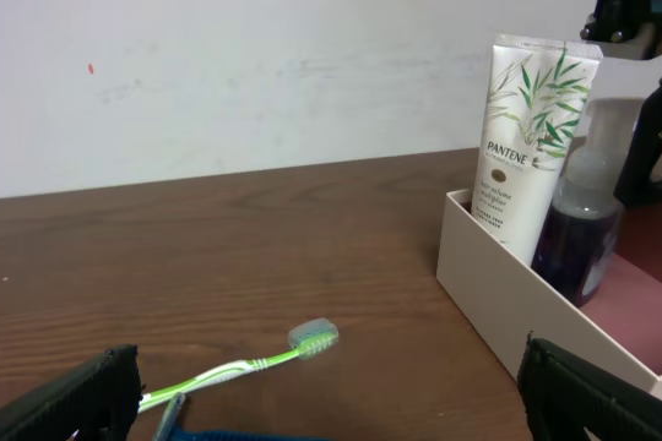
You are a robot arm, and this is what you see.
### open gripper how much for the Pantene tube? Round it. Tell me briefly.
Probably around 2in.

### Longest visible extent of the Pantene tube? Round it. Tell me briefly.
Looks like 5in.

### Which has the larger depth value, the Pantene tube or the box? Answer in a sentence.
My answer is the box.

